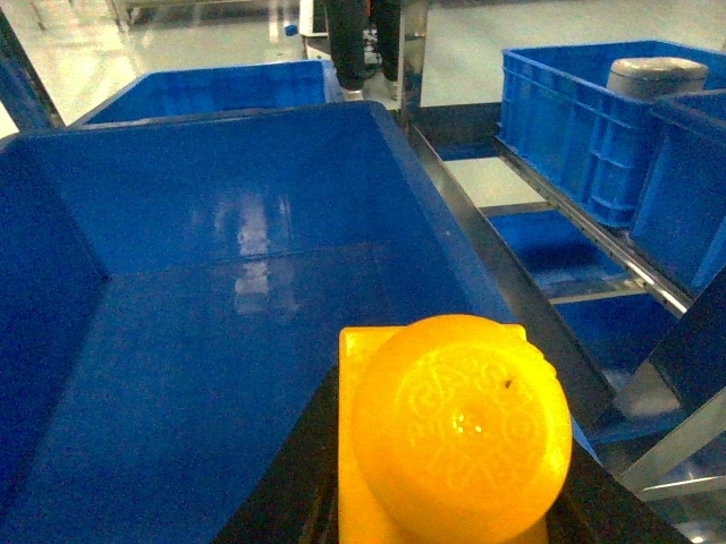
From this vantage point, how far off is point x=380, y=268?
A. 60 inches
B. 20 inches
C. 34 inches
B
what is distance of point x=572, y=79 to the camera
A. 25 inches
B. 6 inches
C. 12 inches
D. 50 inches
A
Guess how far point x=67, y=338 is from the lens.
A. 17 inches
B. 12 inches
A
